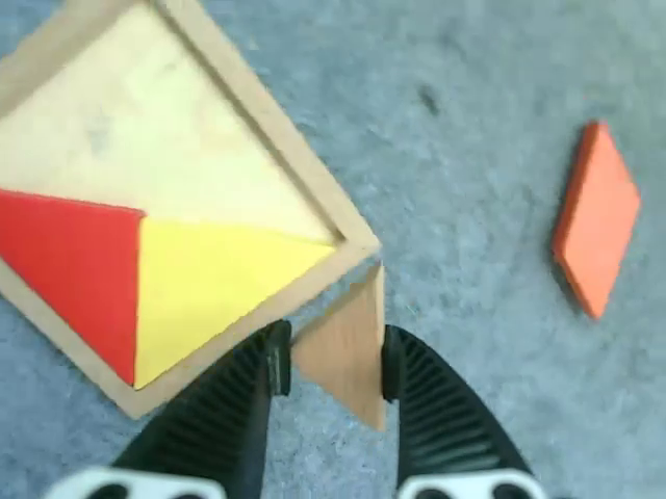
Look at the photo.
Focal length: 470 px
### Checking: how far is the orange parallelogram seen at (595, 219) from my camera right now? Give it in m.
It's roughly 0.177 m from the lens.

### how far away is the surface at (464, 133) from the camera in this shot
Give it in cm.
It's roughly 17.4 cm from the lens.

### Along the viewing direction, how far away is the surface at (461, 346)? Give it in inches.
That's 7.7 in.

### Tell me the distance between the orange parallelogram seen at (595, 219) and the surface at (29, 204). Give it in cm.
About 20.2 cm apart.

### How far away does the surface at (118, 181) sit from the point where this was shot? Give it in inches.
I'd say 6.5 in.

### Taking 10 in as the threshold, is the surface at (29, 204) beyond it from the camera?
no

